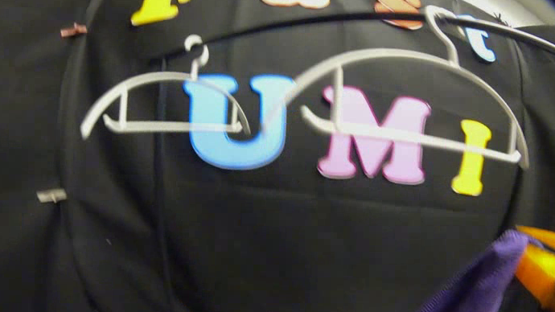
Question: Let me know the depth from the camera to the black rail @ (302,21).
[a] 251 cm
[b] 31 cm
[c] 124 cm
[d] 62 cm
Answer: b

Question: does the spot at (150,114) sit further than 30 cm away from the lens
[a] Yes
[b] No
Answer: a

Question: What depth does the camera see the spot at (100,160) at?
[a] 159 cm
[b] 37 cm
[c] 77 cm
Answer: c

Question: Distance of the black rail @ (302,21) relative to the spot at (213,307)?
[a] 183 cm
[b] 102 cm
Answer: b

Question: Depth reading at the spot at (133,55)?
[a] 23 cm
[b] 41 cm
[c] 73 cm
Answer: c

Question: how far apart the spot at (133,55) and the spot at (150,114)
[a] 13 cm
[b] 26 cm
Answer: b

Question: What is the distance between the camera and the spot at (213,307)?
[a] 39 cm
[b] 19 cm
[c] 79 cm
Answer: c

